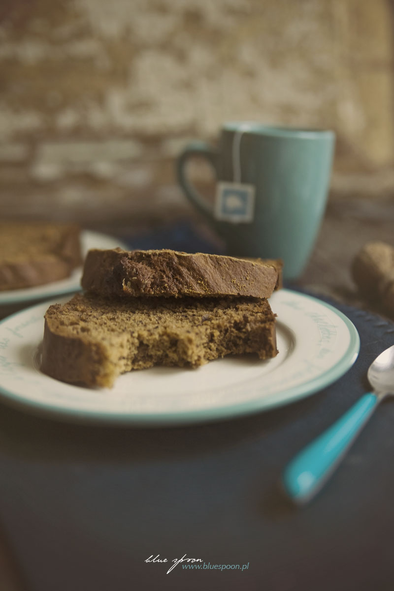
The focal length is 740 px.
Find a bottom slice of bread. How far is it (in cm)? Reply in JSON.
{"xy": [149, 334], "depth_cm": 34.7}
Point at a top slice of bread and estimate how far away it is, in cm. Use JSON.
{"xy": [176, 275], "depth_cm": 36.8}
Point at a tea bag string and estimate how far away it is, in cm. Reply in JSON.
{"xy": [238, 152], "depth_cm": 48.3}
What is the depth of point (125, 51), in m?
0.632
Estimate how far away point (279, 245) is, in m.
0.496
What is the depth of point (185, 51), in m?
0.646
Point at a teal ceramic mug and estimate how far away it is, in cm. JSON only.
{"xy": [265, 189], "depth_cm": 48.1}
